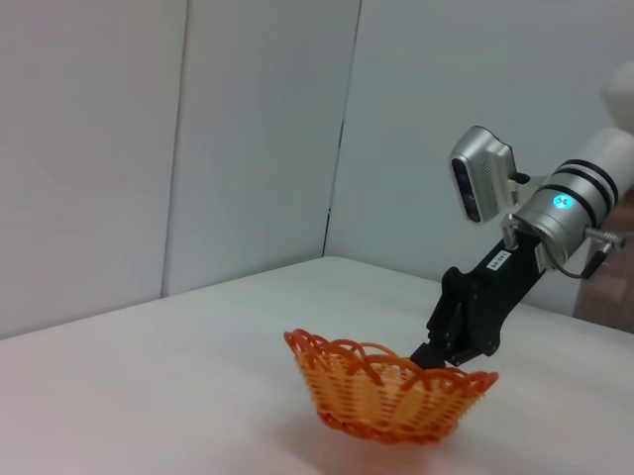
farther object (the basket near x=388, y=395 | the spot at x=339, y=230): The spot at x=339, y=230.
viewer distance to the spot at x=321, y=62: 85.2cm.
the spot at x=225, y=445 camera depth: 39.5cm.
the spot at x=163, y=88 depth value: 59.9cm.
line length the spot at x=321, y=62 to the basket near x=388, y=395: 60.4cm.
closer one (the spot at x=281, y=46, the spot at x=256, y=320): The spot at x=256, y=320.
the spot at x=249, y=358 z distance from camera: 53.5cm.
